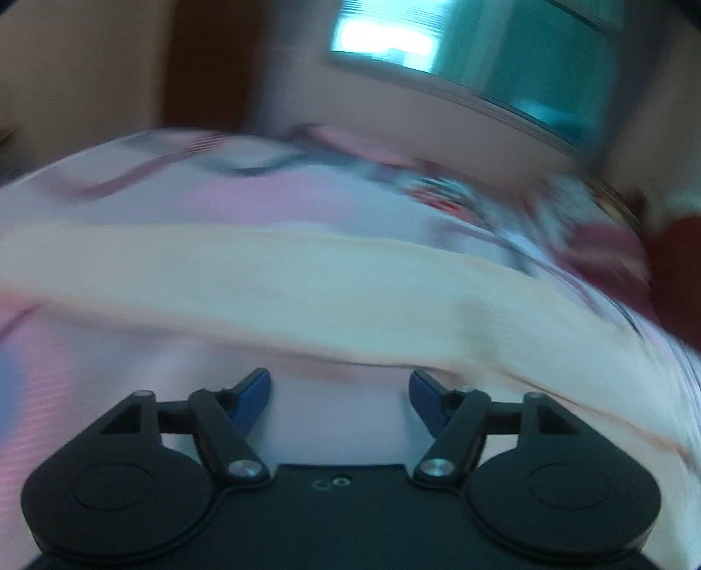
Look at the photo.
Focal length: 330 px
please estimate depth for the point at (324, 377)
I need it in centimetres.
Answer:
About 18.0 centimetres from the camera.
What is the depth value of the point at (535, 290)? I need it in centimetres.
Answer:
Estimated at 32.5 centimetres.
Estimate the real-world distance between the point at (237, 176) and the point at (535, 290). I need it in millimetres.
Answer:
Approximately 360 millimetres.
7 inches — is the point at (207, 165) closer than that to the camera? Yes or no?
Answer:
no
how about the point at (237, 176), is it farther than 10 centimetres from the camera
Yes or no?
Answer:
yes
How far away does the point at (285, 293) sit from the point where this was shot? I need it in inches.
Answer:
Somewhere near 8.6 inches.
